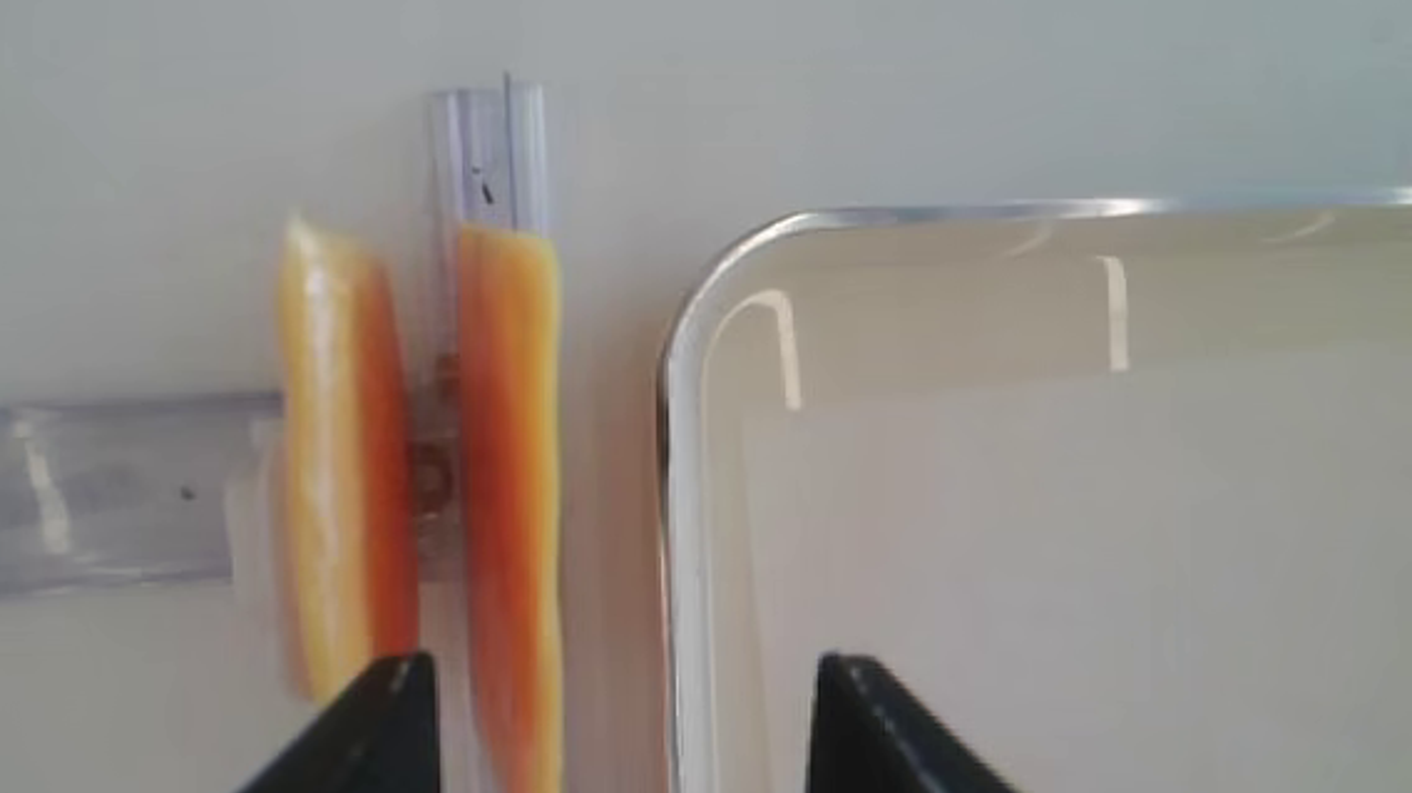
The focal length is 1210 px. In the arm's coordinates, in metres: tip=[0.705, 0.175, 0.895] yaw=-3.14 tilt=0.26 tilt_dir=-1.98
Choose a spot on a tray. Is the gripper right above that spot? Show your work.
Tray: at (965, 627)
Spot straight below the gripper: (557, 497)
Error right in the image ≈ 0.080 m
Error up in the image ≈ -0.028 m
Image right, in the arm's axes = (cos(yaw), sin(yaw)) = (cos(-3.14), sin(-3.14)) = (-1.000, -0.002)
Image up, in the arm's axes = (-sin(yaw), cos(yaw)) = (0.002, -1.000)
Move = error right · image right + error up · image up = 0.080 · (-1.000, -0.002) + (-0.028) · (0.002, -1.000) = (-0.080, 0.028) m
Target = tip + move = (0.705, 0.175) + (-0.080, 0.028) = (0.625, 0.203) m
Length of the move = √((-0.080)² + 0.028²) = 0.085 m
Lined up (within 0.02 m)? 0.085 ≥ 0.02, so no
